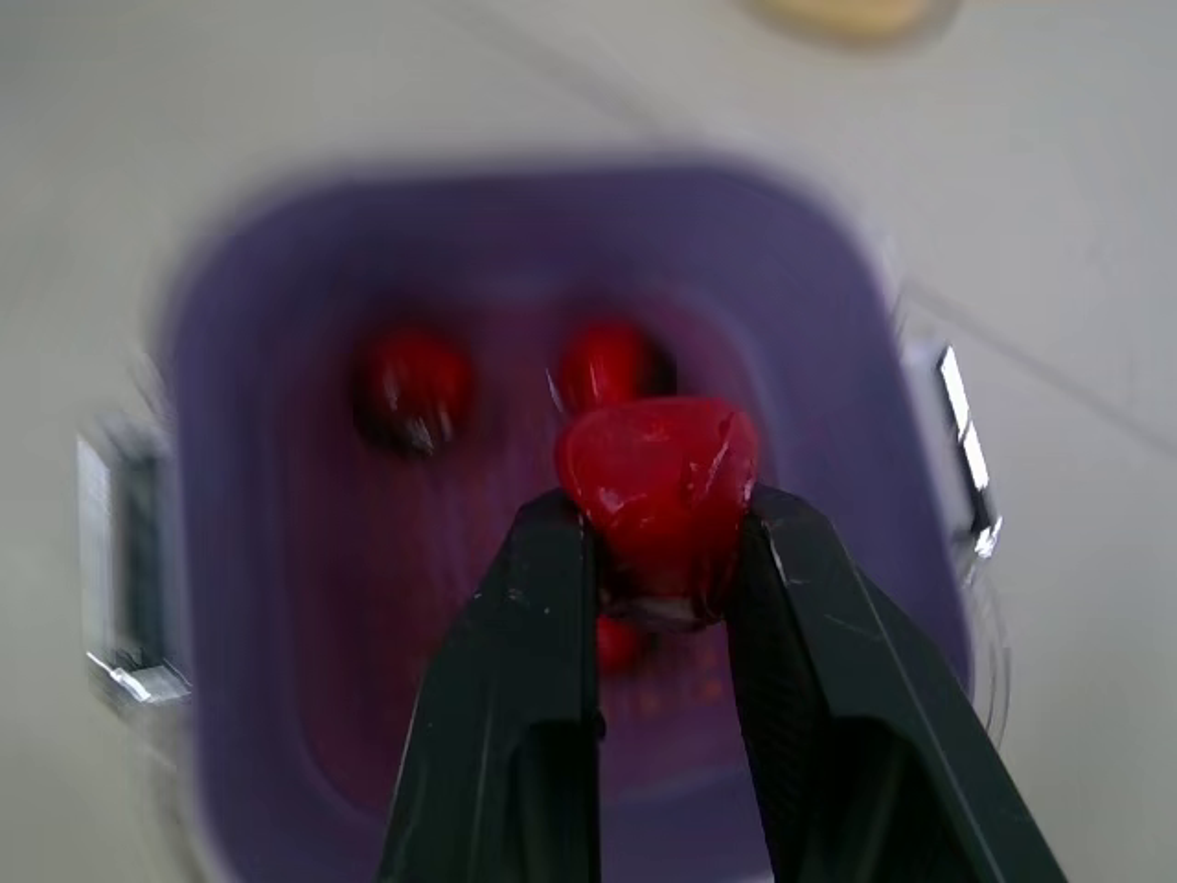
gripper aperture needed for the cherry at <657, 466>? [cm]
Close to 1.9cm.
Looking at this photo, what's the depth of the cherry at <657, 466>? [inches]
Around 3.1in.
